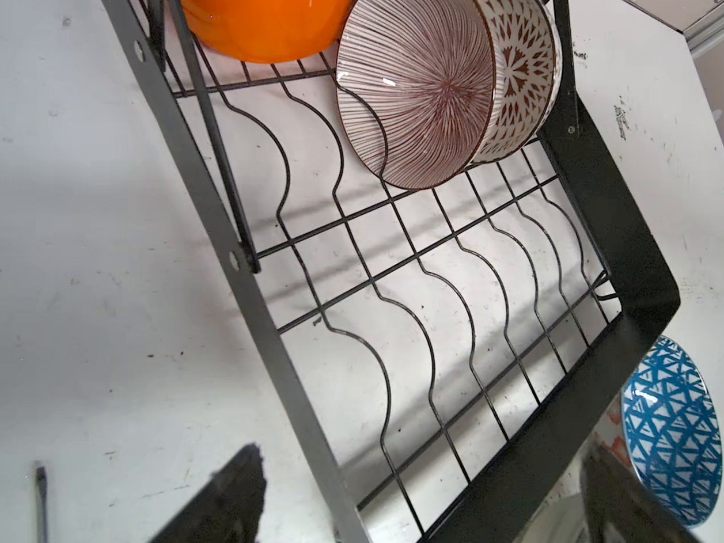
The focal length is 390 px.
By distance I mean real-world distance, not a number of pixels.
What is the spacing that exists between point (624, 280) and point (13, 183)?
1.305 ft

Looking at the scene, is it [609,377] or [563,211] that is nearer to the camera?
[609,377]

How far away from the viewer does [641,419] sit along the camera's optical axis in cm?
30.4

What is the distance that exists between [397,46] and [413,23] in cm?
1.9

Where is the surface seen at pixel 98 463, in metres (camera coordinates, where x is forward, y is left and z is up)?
(0.192, 0.110, -0.076)

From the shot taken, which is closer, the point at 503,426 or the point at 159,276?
the point at 159,276

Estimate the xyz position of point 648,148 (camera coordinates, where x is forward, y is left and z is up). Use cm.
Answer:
(43.9, -36.7, 14.6)

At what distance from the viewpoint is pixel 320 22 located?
228 millimetres

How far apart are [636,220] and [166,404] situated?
0.33m

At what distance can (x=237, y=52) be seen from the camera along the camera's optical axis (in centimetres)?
22.5

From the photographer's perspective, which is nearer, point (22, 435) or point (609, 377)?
point (22, 435)

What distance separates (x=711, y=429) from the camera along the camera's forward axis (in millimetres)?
275

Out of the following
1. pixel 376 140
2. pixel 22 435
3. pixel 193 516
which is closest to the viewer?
pixel 193 516

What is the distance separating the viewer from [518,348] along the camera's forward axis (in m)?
0.28

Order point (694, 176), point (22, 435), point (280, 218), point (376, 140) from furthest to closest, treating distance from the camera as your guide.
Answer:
point (694, 176) > point (376, 140) > point (280, 218) > point (22, 435)

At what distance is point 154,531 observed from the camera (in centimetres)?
19.3

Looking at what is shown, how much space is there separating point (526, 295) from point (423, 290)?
0.323 feet

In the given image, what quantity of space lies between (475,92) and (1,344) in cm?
24.6

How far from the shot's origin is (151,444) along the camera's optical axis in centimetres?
20.0

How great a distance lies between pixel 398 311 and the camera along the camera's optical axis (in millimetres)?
247

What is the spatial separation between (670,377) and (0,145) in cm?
45.0

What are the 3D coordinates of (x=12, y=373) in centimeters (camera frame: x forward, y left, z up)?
(18.9, 14.2, -3.8)

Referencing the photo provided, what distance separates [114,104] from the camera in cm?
22.5
